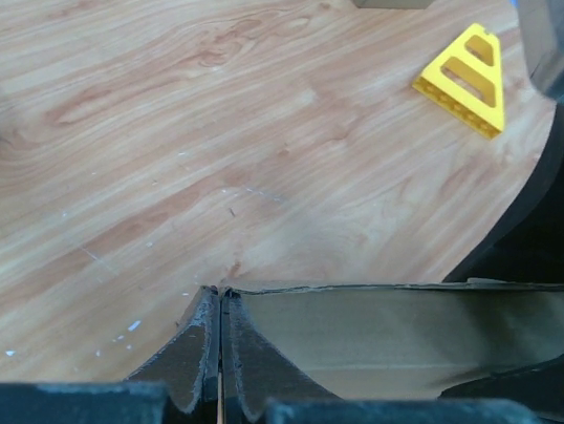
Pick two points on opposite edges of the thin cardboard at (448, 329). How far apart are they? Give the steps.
Physical span: about 3.9 cm
Endpoints: (448, 284), (449, 385)
Span in the image = sqrt((449 - 448)^2 + (385 - 284)^2) = 101 px
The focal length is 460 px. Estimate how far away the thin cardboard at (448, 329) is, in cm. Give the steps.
Depth = focal length * physical span / span in the image = 460 * 3.9 / 101 = 17.8 cm
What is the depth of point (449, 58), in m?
0.439
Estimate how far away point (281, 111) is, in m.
0.370
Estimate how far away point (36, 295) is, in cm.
26.6
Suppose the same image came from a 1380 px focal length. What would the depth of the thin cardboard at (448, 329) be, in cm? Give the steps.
Depth = focal length * physical span / span in the image = 1380 * 3.9 / 101 = 53.3 cm
